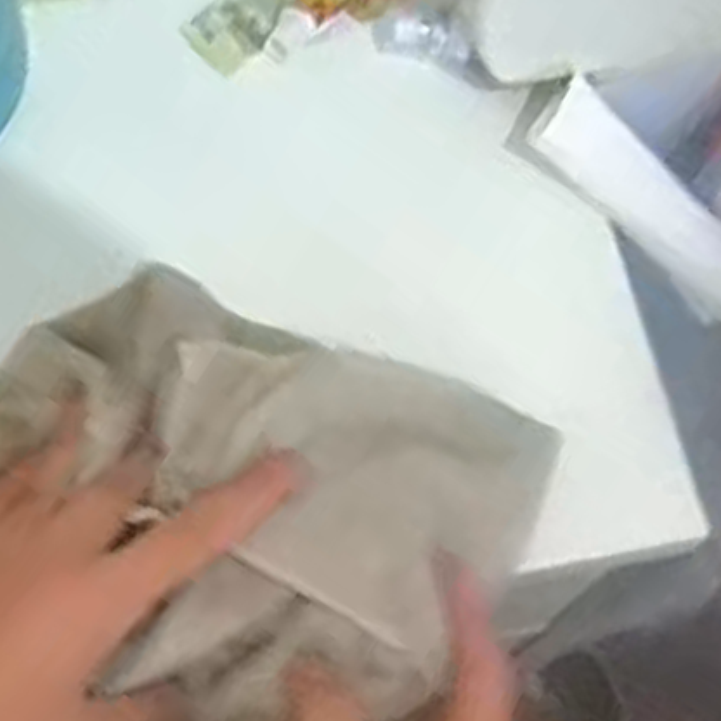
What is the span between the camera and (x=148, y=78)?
572 mm

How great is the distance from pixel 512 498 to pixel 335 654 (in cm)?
9.7

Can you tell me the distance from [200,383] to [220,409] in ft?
0.040

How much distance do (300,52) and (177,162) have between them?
0.244 feet

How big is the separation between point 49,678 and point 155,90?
281mm

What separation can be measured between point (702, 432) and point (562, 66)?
0.191 m

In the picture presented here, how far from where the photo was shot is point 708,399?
2.027 feet

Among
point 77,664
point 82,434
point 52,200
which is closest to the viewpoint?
point 77,664

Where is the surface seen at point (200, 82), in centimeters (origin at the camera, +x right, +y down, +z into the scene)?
(-7.3, -12.5, 57.9)

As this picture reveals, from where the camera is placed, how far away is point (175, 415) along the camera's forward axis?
1.494ft

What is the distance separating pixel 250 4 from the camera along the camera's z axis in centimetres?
58.4

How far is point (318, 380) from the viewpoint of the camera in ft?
1.496

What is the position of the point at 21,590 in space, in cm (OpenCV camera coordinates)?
(-11.7, 7.9, 42.1)

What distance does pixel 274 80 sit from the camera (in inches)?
22.96

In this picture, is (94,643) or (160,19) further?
(160,19)

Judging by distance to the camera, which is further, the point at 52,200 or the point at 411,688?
the point at 52,200

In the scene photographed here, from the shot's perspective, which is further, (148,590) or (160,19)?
(160,19)

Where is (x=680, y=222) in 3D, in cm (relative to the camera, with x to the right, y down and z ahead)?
(13.9, -5.9, 56.2)

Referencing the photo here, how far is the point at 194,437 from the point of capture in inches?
17.93

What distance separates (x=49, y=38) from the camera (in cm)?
55.8

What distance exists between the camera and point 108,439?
468mm

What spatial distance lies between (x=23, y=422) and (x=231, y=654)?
0.123 metres

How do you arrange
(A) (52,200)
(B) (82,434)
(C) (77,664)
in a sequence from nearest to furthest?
(C) (77,664) < (B) (82,434) < (A) (52,200)
